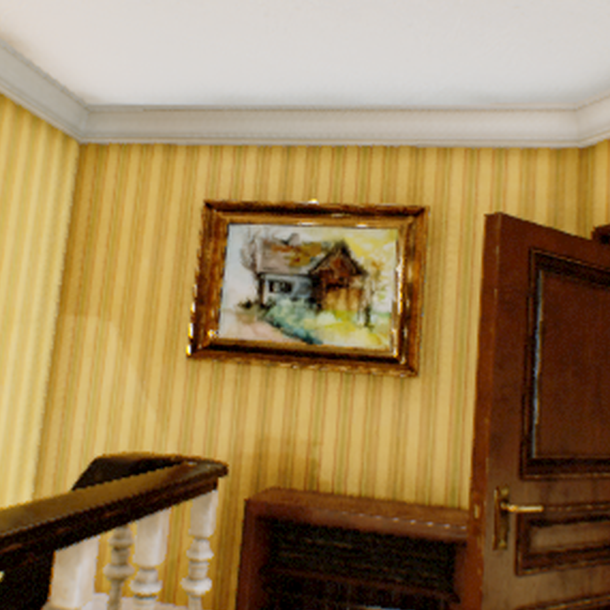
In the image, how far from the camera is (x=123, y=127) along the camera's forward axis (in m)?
4.50

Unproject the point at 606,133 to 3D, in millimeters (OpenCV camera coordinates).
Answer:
(1645, -932, 3640)

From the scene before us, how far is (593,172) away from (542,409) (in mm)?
1653

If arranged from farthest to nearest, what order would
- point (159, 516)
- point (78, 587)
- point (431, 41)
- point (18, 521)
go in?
point (431, 41), point (159, 516), point (78, 587), point (18, 521)

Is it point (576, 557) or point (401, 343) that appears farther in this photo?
point (401, 343)

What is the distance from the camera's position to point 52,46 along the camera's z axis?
12.2 ft

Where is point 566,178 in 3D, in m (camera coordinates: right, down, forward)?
(1.50, -0.73, 3.85)

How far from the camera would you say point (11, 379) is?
4.12m

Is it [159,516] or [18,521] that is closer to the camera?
[18,521]

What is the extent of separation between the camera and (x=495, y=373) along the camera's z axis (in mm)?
2629

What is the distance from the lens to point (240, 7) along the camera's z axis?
10.3ft

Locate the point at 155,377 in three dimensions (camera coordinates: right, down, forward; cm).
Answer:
(-92, 45, 429)

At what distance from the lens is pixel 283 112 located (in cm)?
419

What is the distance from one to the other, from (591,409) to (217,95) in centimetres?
278

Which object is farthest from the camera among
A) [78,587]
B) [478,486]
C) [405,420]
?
[405,420]

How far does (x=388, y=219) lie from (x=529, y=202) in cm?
81

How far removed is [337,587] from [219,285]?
184 centimetres

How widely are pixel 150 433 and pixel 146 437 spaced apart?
0.04m

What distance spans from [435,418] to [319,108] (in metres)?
1.96

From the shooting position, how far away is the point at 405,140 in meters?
4.06

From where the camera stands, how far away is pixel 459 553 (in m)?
3.31

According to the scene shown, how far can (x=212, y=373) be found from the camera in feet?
13.8

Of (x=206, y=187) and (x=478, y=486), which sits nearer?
(x=478, y=486)
